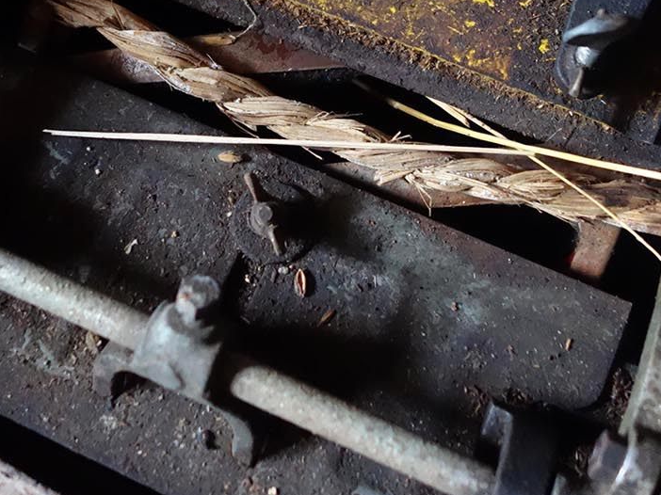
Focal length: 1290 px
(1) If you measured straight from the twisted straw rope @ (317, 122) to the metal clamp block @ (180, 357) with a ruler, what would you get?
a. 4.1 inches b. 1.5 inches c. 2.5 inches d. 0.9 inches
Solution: a. 4.1 inches
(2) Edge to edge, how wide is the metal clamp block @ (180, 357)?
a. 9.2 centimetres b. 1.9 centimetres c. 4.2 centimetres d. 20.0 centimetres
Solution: c. 4.2 centimetres
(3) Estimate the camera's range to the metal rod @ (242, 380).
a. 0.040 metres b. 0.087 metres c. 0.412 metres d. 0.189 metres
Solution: c. 0.412 metres
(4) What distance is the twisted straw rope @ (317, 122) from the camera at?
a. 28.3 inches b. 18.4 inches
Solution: b. 18.4 inches
